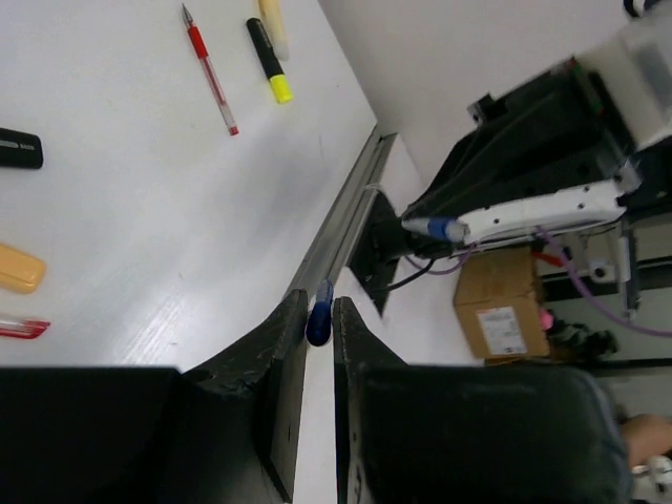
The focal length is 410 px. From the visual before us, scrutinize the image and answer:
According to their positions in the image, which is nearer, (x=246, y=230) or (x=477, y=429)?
(x=477, y=429)

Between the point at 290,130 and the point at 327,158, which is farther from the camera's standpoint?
the point at 327,158

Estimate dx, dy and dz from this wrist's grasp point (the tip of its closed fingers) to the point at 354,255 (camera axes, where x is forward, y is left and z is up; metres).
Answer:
(0.448, -0.032, 0.017)

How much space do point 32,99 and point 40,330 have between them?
161 mm

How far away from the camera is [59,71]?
11.99 inches

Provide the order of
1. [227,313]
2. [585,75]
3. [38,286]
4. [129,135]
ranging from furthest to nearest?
[227,313] > [129,135] > [38,286] > [585,75]

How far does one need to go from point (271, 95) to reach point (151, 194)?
24.0cm

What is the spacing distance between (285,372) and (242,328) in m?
0.335

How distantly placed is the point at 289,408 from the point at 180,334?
27.8 centimetres

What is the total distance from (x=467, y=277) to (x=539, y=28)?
533 mm

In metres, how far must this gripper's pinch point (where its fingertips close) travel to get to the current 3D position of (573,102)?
0.170

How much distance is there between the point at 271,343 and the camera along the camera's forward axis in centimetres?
9.4

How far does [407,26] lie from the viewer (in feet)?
2.333

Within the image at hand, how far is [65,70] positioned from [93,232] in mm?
126

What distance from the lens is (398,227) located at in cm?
62.8

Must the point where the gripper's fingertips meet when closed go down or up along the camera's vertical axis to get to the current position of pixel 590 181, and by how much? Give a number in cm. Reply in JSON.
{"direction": "up", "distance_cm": 5.7}

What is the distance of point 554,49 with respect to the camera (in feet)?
2.178

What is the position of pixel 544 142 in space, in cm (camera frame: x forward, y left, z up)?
(22.5, -11.5, 6.2)

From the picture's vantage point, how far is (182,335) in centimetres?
34.9

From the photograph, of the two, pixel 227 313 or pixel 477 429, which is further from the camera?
pixel 227 313

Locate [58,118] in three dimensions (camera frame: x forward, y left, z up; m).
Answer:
(0.298, 0.203, 0.101)

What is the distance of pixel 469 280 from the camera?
0.974 meters

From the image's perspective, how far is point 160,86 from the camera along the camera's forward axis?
1.244 feet

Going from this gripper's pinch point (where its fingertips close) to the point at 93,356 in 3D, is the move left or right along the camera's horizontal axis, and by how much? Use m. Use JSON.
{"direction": "left", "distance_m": 0.164}

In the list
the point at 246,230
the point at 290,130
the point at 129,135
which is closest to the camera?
the point at 129,135

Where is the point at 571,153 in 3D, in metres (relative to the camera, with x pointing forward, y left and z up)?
(0.221, -0.127, 0.055)

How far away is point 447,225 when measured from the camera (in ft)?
0.658
